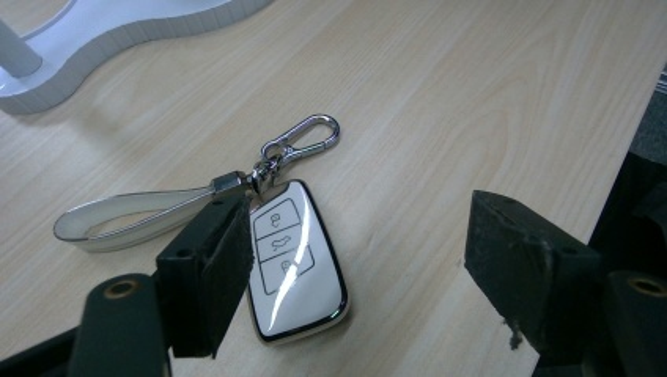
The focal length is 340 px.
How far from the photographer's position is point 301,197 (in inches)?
6.07

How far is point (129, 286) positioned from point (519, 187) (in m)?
0.167

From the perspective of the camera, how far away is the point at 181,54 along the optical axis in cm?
22.8

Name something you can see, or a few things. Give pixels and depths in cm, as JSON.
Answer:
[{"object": "white car key", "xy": [294, 263], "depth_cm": 14.0}]

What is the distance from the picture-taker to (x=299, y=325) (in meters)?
0.131

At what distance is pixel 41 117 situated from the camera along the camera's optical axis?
0.689ft

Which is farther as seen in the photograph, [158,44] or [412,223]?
[158,44]

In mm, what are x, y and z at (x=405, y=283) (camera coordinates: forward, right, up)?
(149, 31, -41)

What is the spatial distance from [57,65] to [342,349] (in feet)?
0.782

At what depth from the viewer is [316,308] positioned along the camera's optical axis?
13.2cm

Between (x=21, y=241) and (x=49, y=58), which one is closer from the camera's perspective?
(x=21, y=241)

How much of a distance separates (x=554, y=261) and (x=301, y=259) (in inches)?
3.73

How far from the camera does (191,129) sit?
0.197 metres

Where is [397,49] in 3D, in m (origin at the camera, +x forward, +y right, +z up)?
(0.217, 0.040, 0.089)

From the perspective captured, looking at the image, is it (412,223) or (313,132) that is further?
(313,132)

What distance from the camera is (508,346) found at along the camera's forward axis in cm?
13.5

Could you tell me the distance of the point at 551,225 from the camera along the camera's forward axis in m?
0.076

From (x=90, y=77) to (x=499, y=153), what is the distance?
0.257 metres
